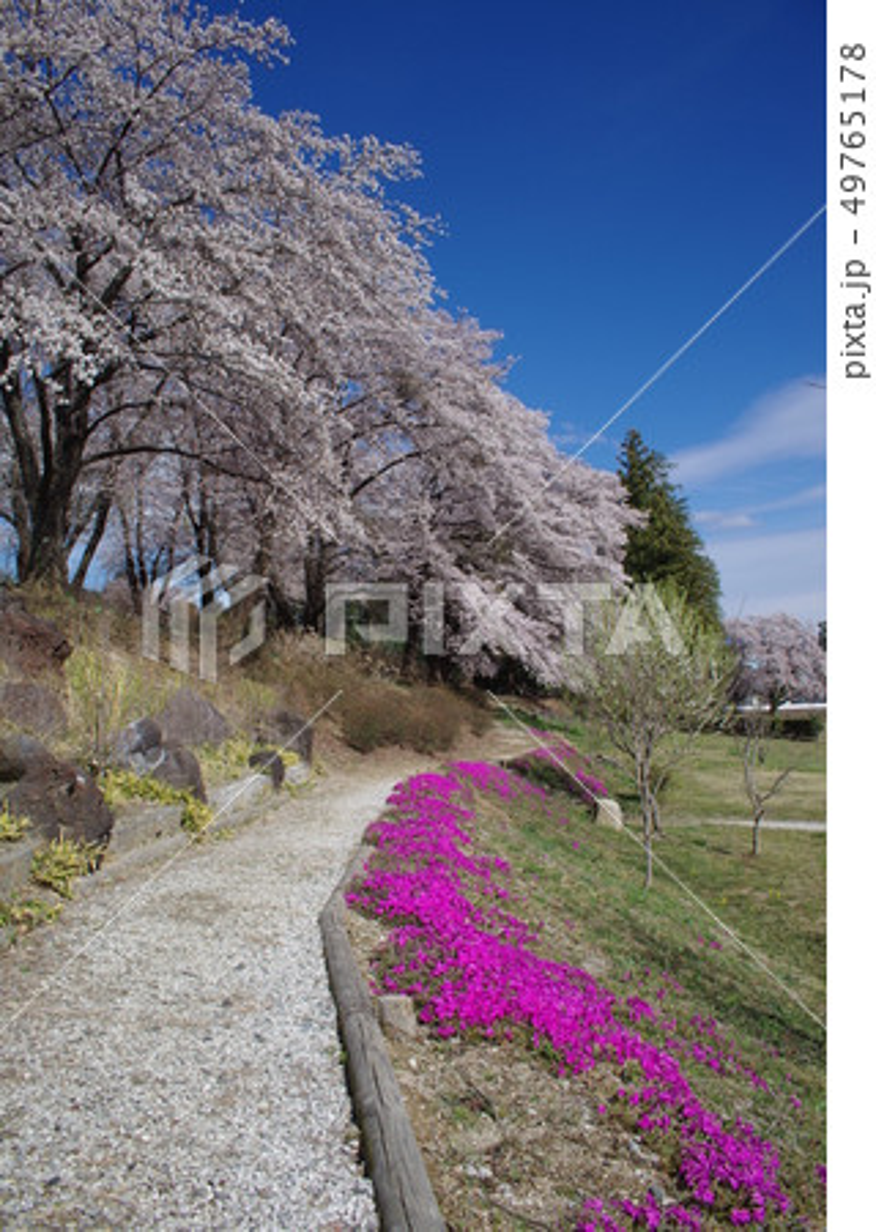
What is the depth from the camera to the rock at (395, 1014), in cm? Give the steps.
Edges: (397, 994), (397, 1038)
Physical span parallel to the image plane ≈ 22.5 cm
Span in pixels = 1038 − 994 = 44 px
Focal length ≈ 810 px
Distance from the camera = focal length × physical span ÷ span in pixels = 810 × 22.5 ÷ 44 = 414.2 cm
